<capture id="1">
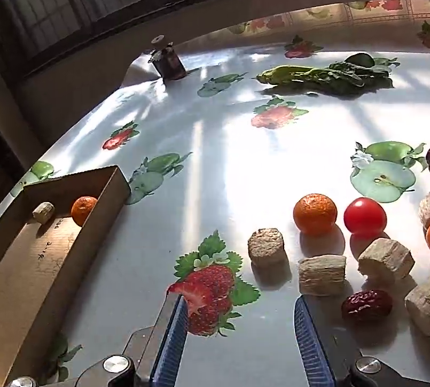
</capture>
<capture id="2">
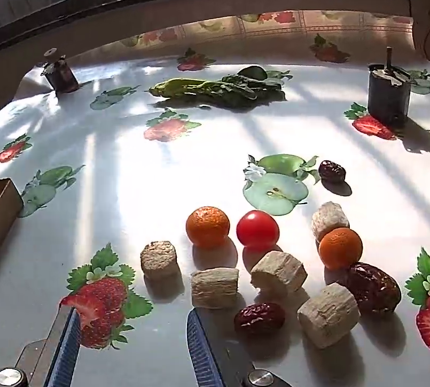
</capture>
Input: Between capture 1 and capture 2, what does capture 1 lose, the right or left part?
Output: right
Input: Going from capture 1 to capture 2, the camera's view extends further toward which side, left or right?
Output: right
